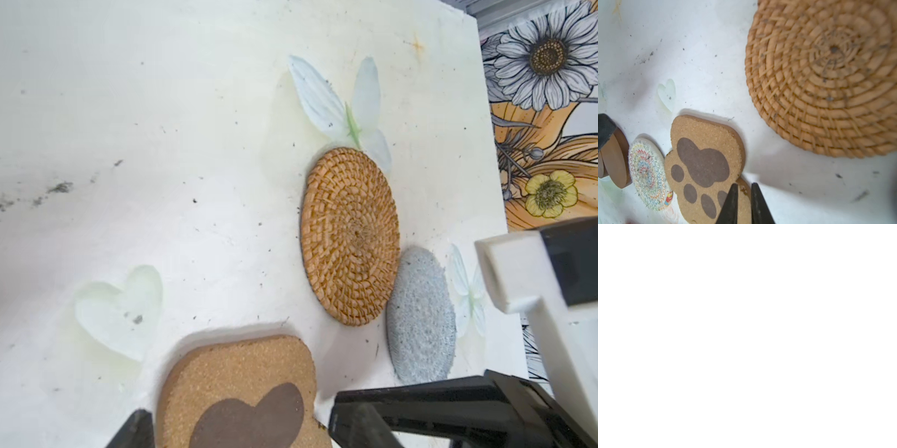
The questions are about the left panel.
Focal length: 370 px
Prompt: Give the straight-line distance between the rattan round at 349,234 and the tool tip. Use a full sentence.
Response: The gap from the gripper tips to the rattan round at 349,234 is around 159 millimeters.

